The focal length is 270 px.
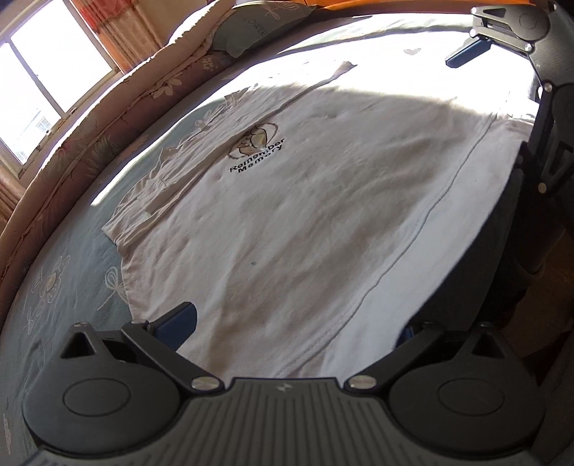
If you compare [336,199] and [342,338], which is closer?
[342,338]

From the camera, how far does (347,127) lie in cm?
27.3

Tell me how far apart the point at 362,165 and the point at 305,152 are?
0.230ft

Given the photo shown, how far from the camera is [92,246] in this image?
404 mm

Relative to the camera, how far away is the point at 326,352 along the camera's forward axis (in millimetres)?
147

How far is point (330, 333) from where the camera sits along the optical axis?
6.02 inches

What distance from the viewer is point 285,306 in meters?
0.177

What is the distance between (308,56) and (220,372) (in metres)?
0.641

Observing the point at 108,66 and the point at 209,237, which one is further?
the point at 108,66

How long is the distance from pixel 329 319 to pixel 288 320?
27mm

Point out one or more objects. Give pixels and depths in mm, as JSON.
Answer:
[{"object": "blue-green patterned bed sheet", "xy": [64, 286], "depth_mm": 378}]

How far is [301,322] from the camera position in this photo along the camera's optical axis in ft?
0.543

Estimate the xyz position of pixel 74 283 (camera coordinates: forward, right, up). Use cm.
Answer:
(36.0, -37.1, -7.3)

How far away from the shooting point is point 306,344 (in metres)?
0.155

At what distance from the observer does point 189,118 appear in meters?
0.580

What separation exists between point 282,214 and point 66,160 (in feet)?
3.165

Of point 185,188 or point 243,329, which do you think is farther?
point 185,188

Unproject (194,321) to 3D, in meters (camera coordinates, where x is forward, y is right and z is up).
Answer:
(0.137, -0.050, -0.044)
